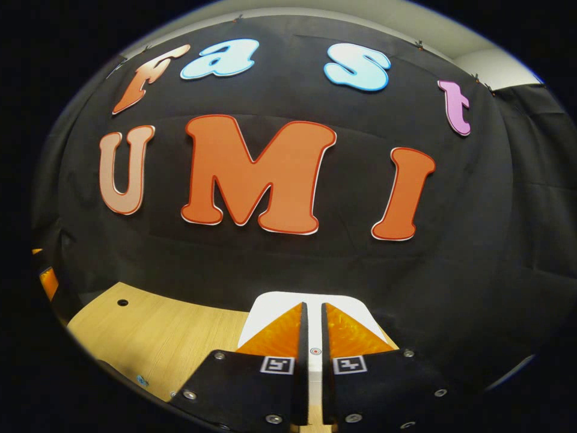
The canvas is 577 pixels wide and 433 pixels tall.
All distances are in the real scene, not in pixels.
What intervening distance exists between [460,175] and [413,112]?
0.289 metres

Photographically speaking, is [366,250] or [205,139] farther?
[366,250]

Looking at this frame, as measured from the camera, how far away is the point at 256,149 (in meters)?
0.412

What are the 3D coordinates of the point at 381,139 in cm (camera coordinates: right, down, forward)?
(23.1, -22.5, 41.2)

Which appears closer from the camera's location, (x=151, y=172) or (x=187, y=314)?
(x=151, y=172)

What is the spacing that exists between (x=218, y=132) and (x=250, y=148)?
0.097m

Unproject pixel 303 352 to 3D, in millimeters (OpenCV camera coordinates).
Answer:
(5, 79, 76)

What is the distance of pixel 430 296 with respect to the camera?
1.597ft

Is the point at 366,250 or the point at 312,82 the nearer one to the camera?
the point at 312,82

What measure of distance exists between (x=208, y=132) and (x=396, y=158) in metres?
0.478

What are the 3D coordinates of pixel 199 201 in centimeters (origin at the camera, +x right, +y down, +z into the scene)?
(-22.2, -4.4, 44.4)

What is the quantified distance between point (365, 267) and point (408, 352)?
1.600 ft

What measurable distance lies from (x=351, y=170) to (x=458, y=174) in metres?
0.414

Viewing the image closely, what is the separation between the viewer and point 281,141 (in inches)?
15.96

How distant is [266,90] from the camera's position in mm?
376

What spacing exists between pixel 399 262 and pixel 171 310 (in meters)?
0.781

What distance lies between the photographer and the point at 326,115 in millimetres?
396

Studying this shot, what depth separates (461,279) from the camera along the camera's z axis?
40.6 cm

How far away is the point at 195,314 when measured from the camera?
51.7 cm

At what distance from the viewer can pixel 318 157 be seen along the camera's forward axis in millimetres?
416

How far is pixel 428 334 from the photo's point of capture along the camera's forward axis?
42.6 cm
